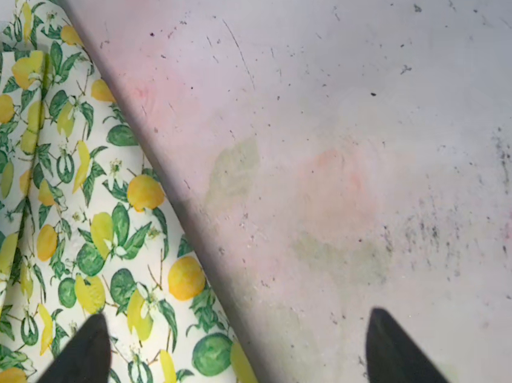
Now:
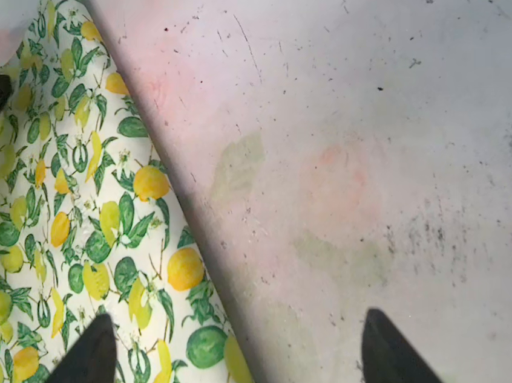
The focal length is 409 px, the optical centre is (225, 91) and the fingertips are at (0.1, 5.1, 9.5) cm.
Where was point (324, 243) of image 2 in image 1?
[323, 244]
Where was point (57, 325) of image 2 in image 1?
[46, 342]
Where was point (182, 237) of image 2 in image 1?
[181, 245]
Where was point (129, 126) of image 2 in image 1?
[118, 135]
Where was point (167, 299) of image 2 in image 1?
[169, 310]
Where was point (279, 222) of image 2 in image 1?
[278, 226]
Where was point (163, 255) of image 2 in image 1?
[162, 265]
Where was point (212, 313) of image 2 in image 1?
[217, 320]
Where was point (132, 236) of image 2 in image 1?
[128, 247]
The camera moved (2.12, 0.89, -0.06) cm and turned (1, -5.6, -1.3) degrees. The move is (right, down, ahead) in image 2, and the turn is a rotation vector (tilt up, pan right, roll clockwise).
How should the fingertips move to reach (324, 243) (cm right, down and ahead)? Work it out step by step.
In image 1: (323, 244)
Lens distortion: small
With the camera's turn undone = (323, 244) rotated by (-1, 5.6, 1.3) degrees = (364, 259)
Parallax in x = 364 − 324 = 40 px
Pixels from centre = 364 − 225 = 139 px
Depth = (focal length × move right − pixels from centre × move ahead) / parallax = (409 × 2.12 − 139 × (-0.06)) / 40 = (867.08 − (-8.34)) / 40 = 875.42 / 40 = 21.9 cm
Right of the camera ≈ 5.3 cm
Down from the camera ≈ 7.6 cm
From the fingertips = (right, down, depth) − fingertips = (5.3, 7.6, 21.9) − (0.1, 5.1, 9.5) = (5.2, 2.5, 12.4) cm
Between the fingers? no
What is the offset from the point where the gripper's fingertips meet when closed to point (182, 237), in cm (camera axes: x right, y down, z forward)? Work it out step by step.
In image 1: (181, 245)
Lens distortion: small
With the camera's turn undone = (181, 245) rotated by (-1, 5.6, 1.3) degrees = (217, 252)
Parallax in x = 217 − 182 = 35 px
Pixels from centre = 217 − 225 = -8 px
Depth = (focal length × move right − pixels from centre × move ahead) / parallax = (409 × 2.12 − (-8) × (-0.06)) / 35 = (867.08 − 0.48) / 35 = 866.6 / 35 = 24.8 cm
Right of the camera ≈ -2.6 cm
Down from the camera ≈ 8.2 cm
From the fingertips = (right, down, depth) − fingertips = (-2.6, 8.2, 24.8) − (0.1, 5.1, 9.5) = (-2.7, 3.1, 15.3) cm
Between the fingers? no
